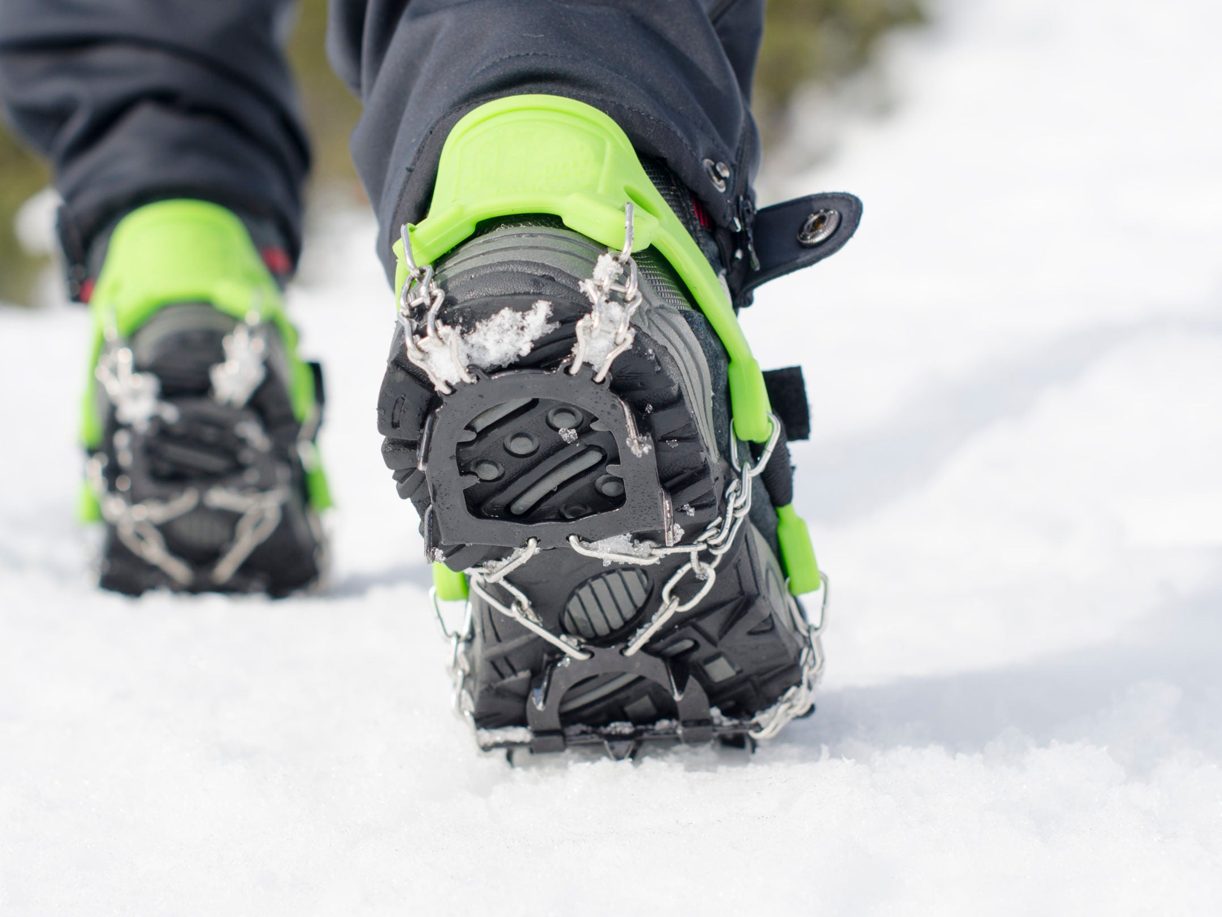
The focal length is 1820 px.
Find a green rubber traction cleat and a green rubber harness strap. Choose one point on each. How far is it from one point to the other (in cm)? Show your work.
Green rubber traction cleat: pixel (592, 449), depth ≈ 53.2 cm
Green rubber harness strap: pixel (592, 207), depth ≈ 53.6 cm
Difference across the image ≈ 7.1 cm
Depth difference = 53.6 − 53.2 = 0.4 cm
Straight-line distance = √(difference across the image² + depth difference²) = √(7.1² + 0.4²) = 7.1 cm
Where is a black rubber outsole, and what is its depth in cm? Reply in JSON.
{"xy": [591, 495], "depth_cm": 54.2}
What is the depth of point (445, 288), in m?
0.53
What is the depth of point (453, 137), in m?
0.58
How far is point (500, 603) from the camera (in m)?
0.58
